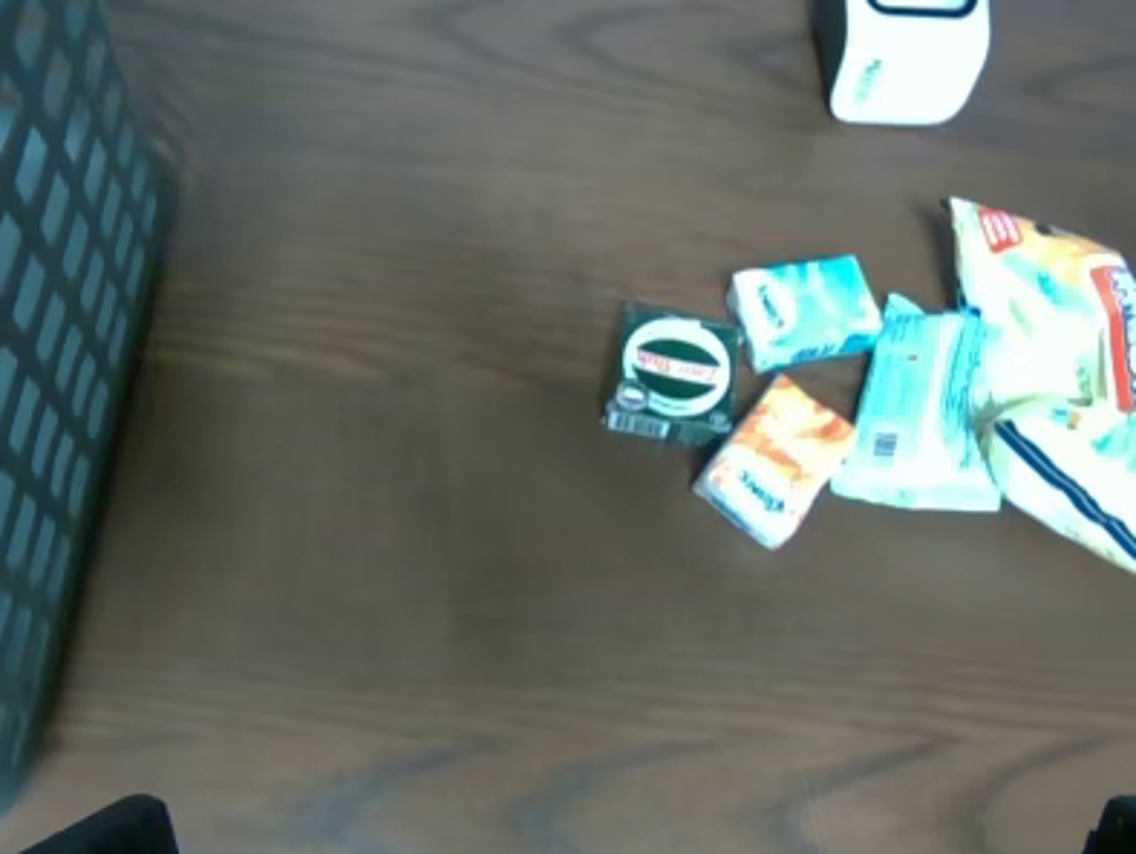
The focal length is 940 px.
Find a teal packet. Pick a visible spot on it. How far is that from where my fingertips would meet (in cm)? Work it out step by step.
Where the fingertips would meet: pixel (614, 852), depth ≈ 9.5 cm
Teal packet: pixel (805, 307), depth ≈ 49.5 cm
Forward = object depth - fingertip depth = 49.5 - 9.5 = 40.0 cm
Right of the fingertips ≈ 9.7 cm
Down from the fingertips ≈ -14.6 cm
Total distance = sqrt(forward^2 + right^2 + down^2) = sqrt(40.0^2 + 9.7^2 + (-14.6)^2) = 43.7 cm
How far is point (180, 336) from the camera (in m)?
0.478
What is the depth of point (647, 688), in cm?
44.9
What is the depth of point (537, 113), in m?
0.555
